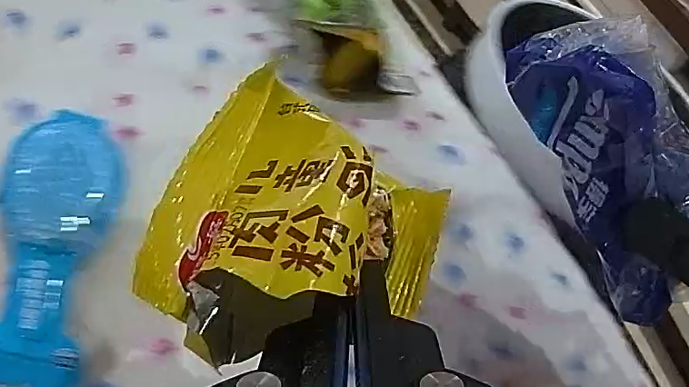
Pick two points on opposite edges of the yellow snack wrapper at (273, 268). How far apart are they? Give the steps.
Actual size: about 5.5 cm
Opposite edges: (206, 360), (363, 146)
Size in the image = sqrt((363 - 206)^2 + (360 - 146)^2) = 265 px
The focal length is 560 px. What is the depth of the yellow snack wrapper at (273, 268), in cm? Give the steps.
Distance = focal length * actual size / size in the image = 560 * 5.5 / 265 = 11.6 cm
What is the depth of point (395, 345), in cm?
8.9
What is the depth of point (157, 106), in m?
0.227
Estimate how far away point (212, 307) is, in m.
0.103
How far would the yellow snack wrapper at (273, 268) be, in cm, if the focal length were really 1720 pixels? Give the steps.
Distance = focal length * actual size / size in the image = 1720 * 5.5 / 265 = 35.7 cm
